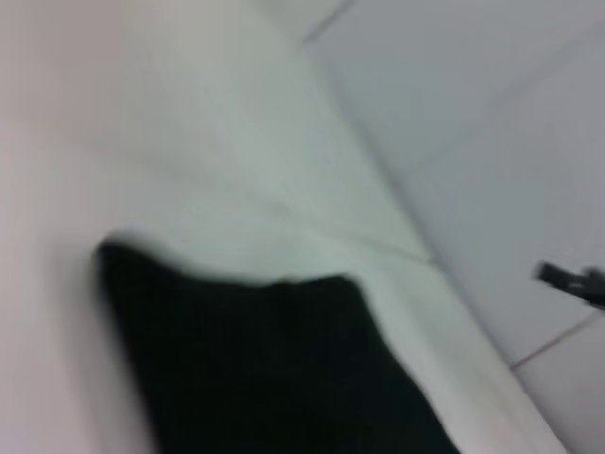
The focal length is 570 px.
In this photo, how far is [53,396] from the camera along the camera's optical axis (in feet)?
0.912

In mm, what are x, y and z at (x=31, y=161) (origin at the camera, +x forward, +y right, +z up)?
(382, -174, 45)

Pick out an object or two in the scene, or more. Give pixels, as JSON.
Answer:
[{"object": "shirt", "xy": [265, 369]}]

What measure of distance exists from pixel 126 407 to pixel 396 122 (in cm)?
82.5

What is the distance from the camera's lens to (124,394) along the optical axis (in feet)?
1.002

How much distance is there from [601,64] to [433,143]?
0.268 meters

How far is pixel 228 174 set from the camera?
60.4 cm

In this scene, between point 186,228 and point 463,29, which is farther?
point 463,29

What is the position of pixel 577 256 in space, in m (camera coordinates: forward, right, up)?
(0.823, 0.397, -0.038)

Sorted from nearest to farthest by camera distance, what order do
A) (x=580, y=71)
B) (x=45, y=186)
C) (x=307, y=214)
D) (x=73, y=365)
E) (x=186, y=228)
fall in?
(x=73, y=365) → (x=45, y=186) → (x=186, y=228) → (x=307, y=214) → (x=580, y=71)

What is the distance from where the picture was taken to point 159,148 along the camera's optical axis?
0.528 m

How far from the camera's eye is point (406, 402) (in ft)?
1.659

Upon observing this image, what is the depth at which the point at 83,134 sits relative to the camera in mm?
448

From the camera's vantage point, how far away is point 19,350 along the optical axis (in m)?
0.281

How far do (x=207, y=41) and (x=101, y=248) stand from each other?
1.885 feet

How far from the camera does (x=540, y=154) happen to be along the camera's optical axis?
2.857ft

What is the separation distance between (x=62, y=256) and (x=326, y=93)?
0.862 meters

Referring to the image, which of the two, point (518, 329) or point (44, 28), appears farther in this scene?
point (518, 329)
